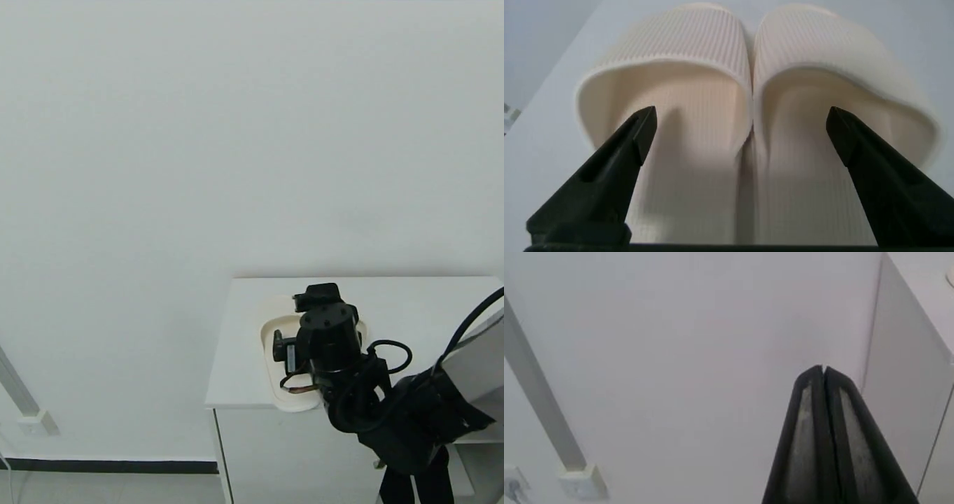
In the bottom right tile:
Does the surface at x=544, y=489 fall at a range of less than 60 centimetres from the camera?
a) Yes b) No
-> b) No
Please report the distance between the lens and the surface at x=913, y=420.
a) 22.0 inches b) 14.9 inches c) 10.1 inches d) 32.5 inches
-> b) 14.9 inches
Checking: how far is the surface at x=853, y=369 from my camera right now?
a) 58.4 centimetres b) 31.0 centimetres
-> a) 58.4 centimetres
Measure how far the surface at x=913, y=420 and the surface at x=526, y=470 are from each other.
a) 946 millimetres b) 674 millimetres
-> b) 674 millimetres
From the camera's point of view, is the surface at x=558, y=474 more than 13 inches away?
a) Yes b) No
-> a) Yes
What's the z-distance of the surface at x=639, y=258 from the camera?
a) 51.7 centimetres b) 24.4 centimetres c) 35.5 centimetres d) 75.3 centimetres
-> a) 51.7 centimetres
